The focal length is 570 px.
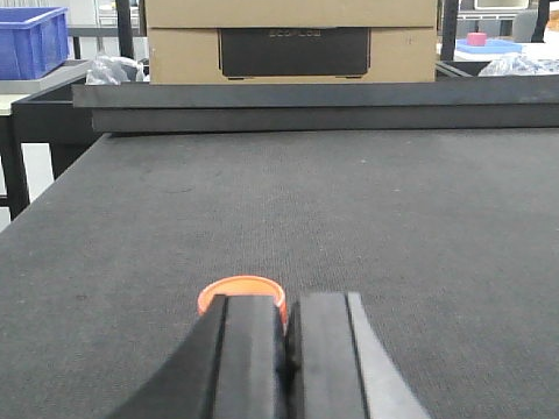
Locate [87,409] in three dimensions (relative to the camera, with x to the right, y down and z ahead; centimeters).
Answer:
(-11.0, 11.4, 34.1)

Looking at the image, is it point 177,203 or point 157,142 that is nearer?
point 177,203

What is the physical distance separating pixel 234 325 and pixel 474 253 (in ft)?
1.51

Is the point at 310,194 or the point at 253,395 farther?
the point at 310,194

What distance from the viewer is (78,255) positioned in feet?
1.72

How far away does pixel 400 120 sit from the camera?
2.974 ft

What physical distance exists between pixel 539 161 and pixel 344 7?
362 millimetres

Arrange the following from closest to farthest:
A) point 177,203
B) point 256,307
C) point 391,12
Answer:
point 256,307 → point 177,203 → point 391,12

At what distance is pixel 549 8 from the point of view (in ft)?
7.24

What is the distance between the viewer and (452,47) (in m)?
1.77

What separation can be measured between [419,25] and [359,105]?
156 millimetres

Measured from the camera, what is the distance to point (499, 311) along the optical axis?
0.43 m

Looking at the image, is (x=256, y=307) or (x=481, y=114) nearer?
(x=256, y=307)

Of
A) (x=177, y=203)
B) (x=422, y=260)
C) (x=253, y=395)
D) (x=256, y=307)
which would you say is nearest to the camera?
(x=253, y=395)

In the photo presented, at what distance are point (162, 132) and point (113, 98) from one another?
8.9cm

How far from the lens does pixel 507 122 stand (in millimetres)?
916

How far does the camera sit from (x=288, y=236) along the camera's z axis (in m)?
0.56

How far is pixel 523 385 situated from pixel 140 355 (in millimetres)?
239

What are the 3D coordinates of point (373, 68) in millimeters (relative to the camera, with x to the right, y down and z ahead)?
(149, -224, 898)

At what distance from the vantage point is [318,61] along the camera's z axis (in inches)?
34.96

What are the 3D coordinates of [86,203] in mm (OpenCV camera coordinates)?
(-218, -8, 652)

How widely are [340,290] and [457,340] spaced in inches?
3.84

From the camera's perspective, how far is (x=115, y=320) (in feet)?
1.39
